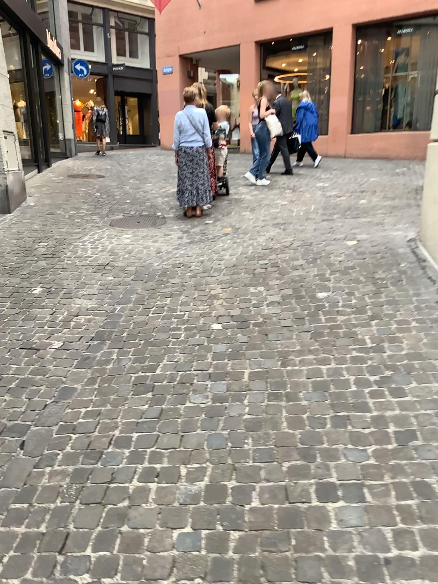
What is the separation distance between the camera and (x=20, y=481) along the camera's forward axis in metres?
1.95

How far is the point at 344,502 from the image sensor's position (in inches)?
68.0

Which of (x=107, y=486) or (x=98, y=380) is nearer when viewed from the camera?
(x=107, y=486)

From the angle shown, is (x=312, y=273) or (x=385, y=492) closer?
(x=385, y=492)

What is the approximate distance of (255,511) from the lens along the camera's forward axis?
1.73 meters

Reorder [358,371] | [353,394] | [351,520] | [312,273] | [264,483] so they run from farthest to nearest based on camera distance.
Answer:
[312,273] > [358,371] > [353,394] > [264,483] > [351,520]

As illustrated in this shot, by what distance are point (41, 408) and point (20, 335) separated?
0.93 m

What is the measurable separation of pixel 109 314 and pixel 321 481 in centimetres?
210

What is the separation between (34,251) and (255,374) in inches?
129

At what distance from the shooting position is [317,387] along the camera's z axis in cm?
241

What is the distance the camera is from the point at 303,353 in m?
2.73

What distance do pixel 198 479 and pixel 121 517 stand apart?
12.7 inches

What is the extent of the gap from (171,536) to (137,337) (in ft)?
5.27

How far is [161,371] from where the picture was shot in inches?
106

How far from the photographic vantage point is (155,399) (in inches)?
96.2

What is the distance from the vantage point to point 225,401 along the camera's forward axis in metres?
2.37

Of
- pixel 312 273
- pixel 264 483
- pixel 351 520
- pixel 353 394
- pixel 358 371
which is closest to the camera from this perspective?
pixel 351 520

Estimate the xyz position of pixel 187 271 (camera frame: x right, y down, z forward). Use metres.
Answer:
(-0.27, -0.12, 4.25)

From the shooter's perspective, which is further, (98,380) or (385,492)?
(98,380)

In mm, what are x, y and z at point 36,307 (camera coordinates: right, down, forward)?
(-1354, 167, 3637)

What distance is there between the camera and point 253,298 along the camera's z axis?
354 cm

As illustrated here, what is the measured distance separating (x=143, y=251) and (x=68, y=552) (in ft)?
11.4

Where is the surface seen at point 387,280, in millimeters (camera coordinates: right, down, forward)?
(1247, -37, 3582)
